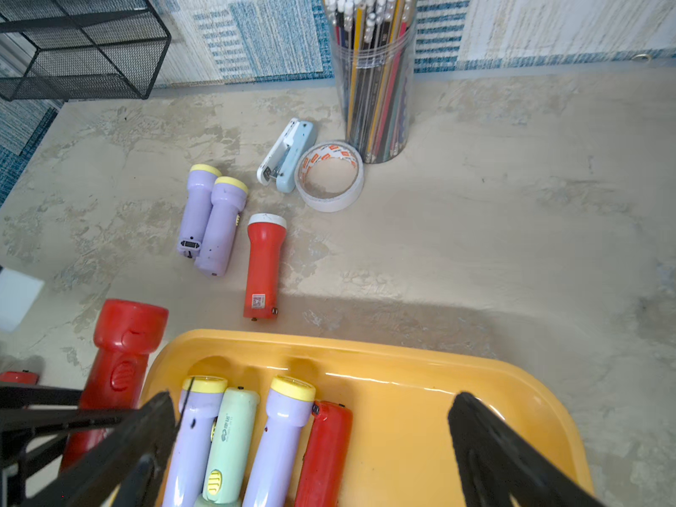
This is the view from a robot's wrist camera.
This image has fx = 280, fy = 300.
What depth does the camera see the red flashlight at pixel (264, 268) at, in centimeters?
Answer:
33.2 centimeters
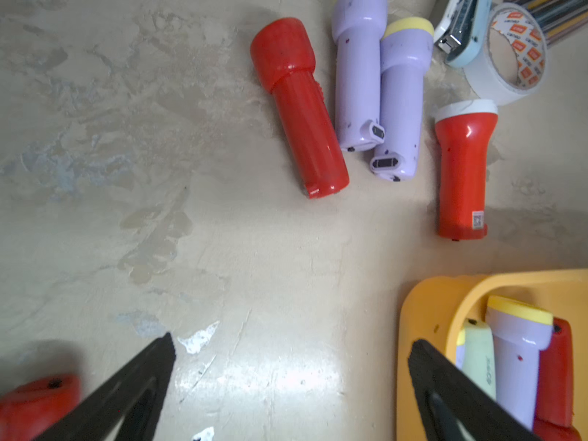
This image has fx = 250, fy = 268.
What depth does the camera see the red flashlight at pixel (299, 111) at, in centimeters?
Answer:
18.5 centimeters
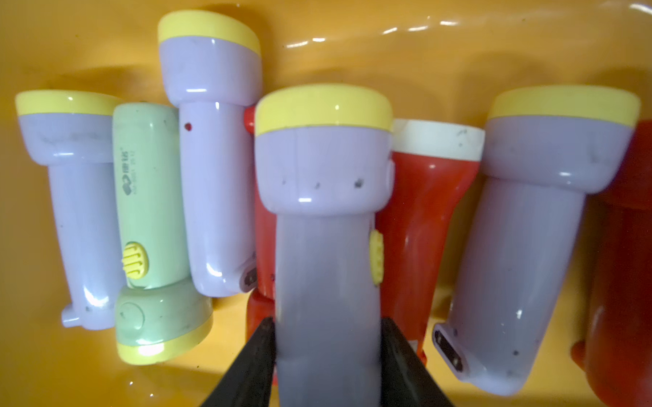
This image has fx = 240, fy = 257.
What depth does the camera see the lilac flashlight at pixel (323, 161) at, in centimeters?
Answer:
7.2 centimeters
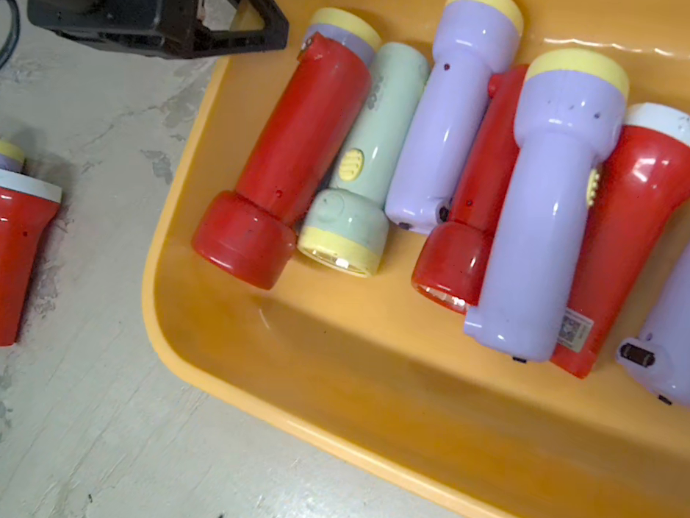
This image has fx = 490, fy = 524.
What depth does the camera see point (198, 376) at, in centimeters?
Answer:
24.2 centimeters
